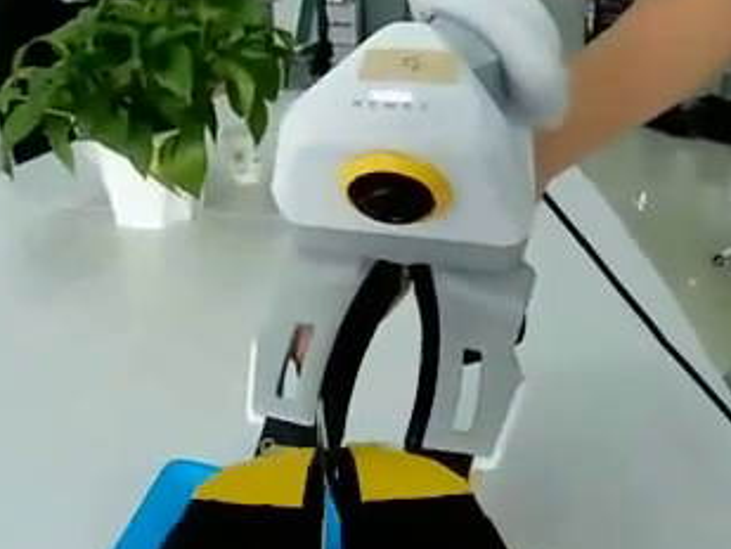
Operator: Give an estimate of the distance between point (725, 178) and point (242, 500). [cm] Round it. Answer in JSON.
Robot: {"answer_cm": 449}
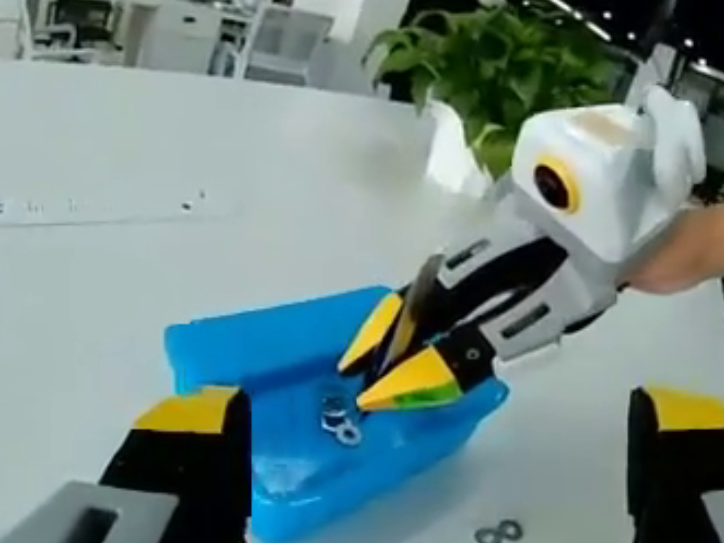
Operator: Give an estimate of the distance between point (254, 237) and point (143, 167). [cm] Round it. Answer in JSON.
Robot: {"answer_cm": 18}
